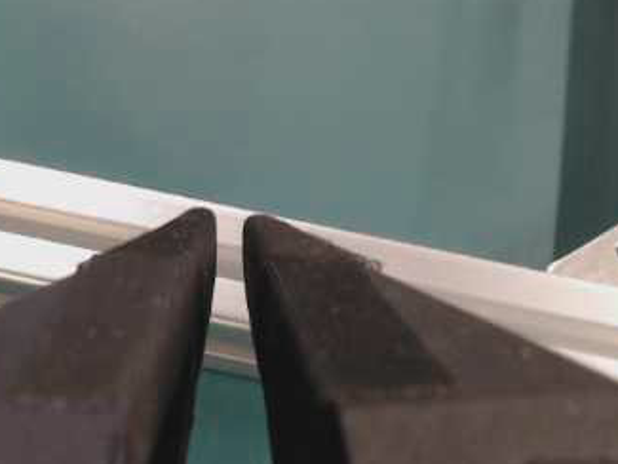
<question>Is the distance from the camera to the point at (59, 54) smaller than the distance from the camera to the point at (18, 347)? Reply YES or NO.</question>
<answer>NO.</answer>
<question>Is the distance from the camera to the point at (470, 436) smaller than the distance from the camera to the point at (537, 189)? Reply YES or NO.</question>
<answer>YES.</answer>
<question>Is the distance from the camera to the point at (367, 432) smaller than the distance from the camera to the point at (208, 21)? Reply YES or NO.</question>
<answer>YES.</answer>
<question>Give me the range from the camera to the point at (474, 130).</question>
<answer>13.1 inches.</answer>
